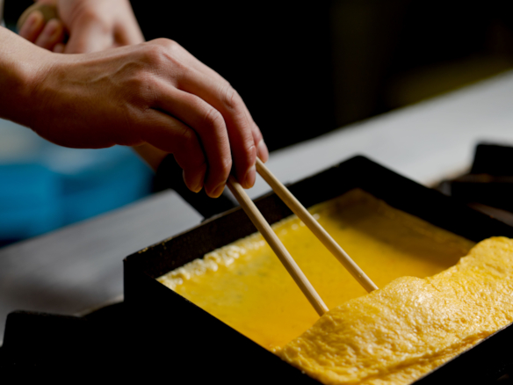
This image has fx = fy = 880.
i need the depth for the rolled omelette located at <426, 319>
Use cm. -> 50.3 cm
The rolled omelette located at <426, 319> is how far from the wooden chopstick located at <276, 245>? Use cm. -> 10.1 cm
the depth at the wooden chopstick located at <276, 245>? Use cm. -> 53.0 cm
